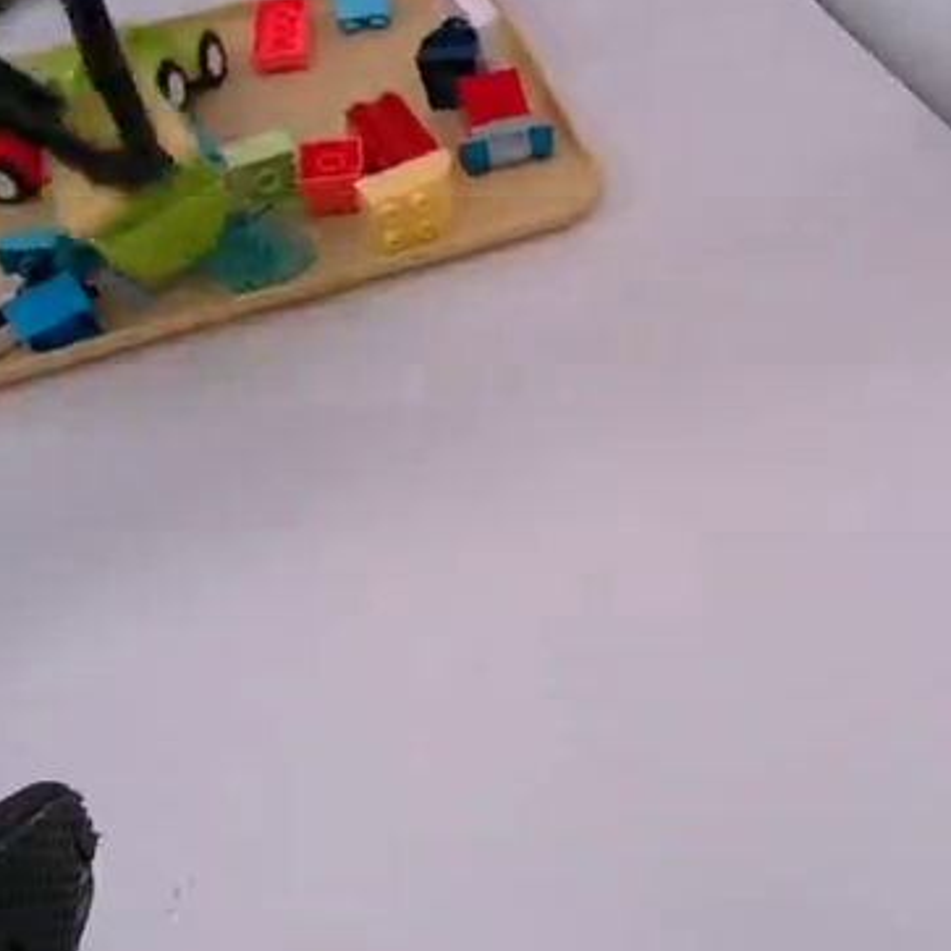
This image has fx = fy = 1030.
Q: What's the camera depth reading for the red block at (334,161) in cm?
A: 50.8
Q: Looking at the picture, what's the actual width of the pale yellow block at (410,197) in cm?
A: 4.1
